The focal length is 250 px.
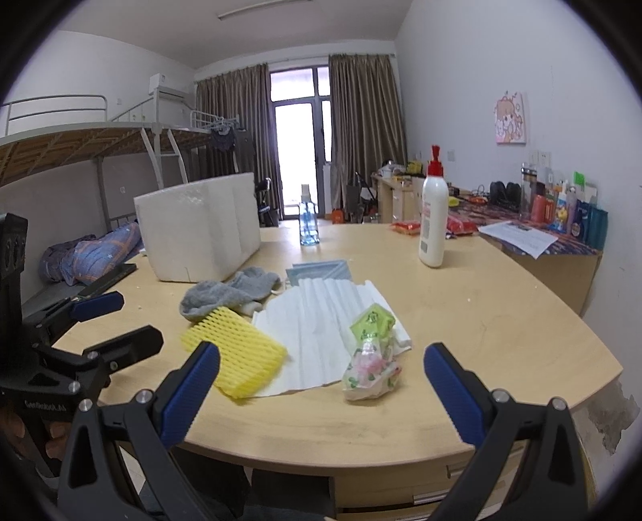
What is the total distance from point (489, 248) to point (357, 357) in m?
0.454

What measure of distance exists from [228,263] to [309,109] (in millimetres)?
3845

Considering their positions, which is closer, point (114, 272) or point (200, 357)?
point (200, 357)

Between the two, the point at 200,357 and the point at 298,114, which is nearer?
the point at 200,357

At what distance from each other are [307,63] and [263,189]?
7.727 feet

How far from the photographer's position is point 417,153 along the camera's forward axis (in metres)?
2.696

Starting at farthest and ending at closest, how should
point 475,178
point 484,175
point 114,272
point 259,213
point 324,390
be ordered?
point 259,213
point 475,178
point 484,175
point 114,272
point 324,390

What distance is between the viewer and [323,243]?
0.512 m

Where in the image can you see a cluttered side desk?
(567, 245)

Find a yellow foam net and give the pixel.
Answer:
(237,355)

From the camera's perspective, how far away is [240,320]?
0.238 meters

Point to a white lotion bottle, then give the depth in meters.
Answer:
[433,217], 0.341 meters

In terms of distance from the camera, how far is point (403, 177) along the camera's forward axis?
7.706 ft

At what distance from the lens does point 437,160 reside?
12.83 inches

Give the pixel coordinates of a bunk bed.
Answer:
[75,142]

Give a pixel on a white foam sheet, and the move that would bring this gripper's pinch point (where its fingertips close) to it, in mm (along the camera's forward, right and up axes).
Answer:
(321,317), offset (104, -1, -6)

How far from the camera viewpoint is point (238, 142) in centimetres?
299.0

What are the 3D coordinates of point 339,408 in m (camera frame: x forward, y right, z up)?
(0.164, 0.013, -0.101)

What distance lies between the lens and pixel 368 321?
7.37 inches

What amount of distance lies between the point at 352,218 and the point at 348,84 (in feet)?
6.900

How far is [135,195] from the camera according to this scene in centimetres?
227.1

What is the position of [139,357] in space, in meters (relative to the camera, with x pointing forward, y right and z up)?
(0.106, -0.105, -0.049)

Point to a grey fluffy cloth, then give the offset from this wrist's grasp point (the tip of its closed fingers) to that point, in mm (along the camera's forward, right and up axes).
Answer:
(225, 295), offset (146, -115, 10)
